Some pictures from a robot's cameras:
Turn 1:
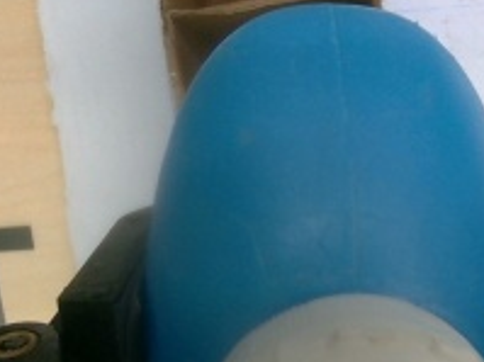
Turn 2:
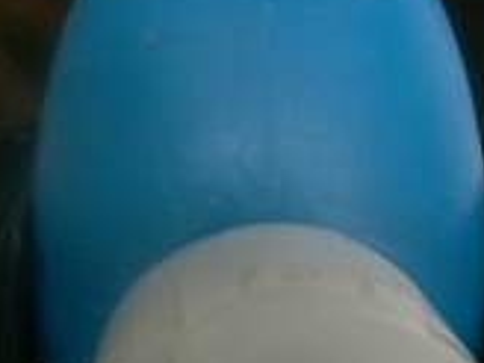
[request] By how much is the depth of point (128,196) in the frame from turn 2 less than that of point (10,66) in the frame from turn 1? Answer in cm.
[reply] 37.4
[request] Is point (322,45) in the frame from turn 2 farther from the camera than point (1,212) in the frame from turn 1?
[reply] no
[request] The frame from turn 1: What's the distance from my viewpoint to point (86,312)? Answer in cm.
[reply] 7.2
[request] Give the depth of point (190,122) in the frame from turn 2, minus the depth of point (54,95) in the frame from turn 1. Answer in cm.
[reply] -36.3
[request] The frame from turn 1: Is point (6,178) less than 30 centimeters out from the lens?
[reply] no
